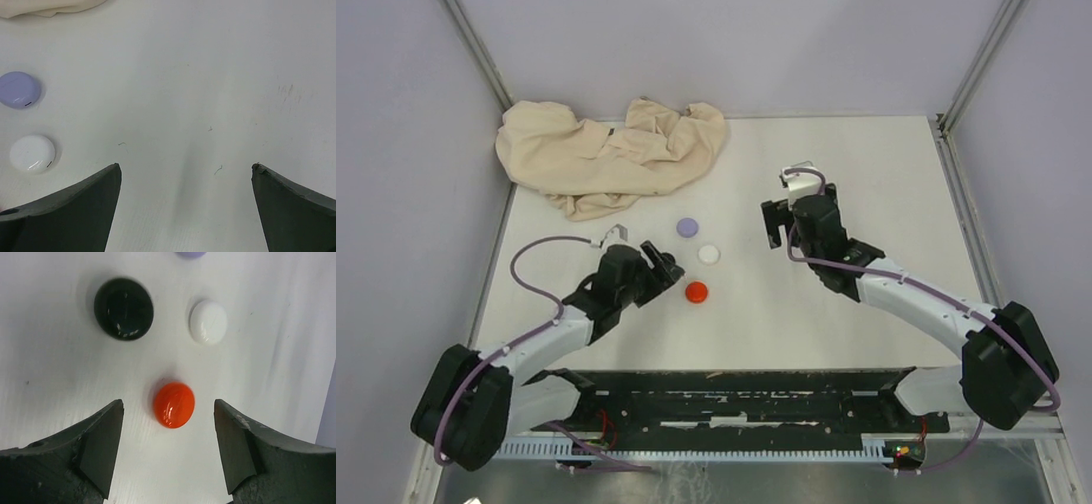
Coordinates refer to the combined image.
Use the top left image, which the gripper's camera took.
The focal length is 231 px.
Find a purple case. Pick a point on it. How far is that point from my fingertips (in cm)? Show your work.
Where the fingertips would meet: pixel (185, 168), depth ≈ 14.9 cm
Purple case: pixel (20, 89), depth ≈ 28.9 cm
Ahead = object depth − fingertip depth = 28.9 − 14.9 = 14.0 cm
Right of the fingertips ≈ -21.1 cm
Down from the fingertips ≈ -8.3 cm
Straight-line distance = √(ahead² + right² + down²) = √(14.0² + (-21.1)² + (-8.3)²) = 26.6 cm
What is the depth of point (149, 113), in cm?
32.4
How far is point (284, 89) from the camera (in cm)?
36.6
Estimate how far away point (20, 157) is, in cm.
26.8
